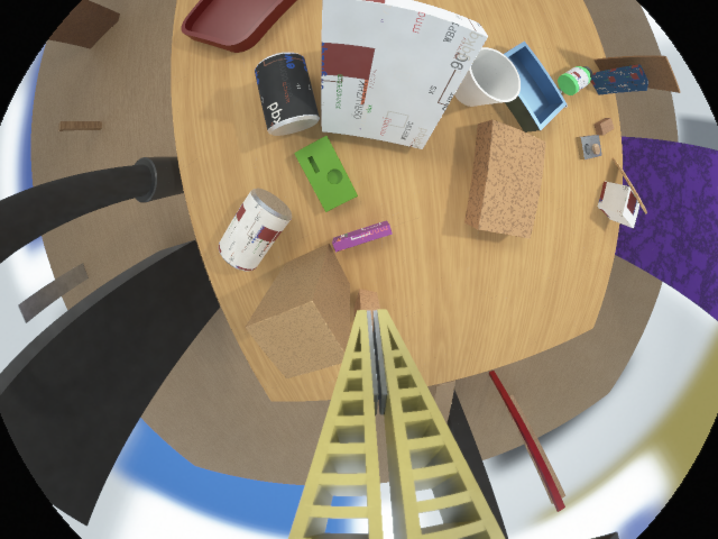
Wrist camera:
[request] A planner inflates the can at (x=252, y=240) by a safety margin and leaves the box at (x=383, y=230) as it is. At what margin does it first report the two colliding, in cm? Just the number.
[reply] 7.0
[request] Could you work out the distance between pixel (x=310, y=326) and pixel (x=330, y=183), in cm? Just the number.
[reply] 21.0
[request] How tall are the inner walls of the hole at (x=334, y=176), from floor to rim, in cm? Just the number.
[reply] 0.8
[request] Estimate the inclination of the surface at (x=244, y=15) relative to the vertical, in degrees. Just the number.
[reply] 90
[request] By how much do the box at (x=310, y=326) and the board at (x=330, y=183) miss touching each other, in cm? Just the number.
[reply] 5.3
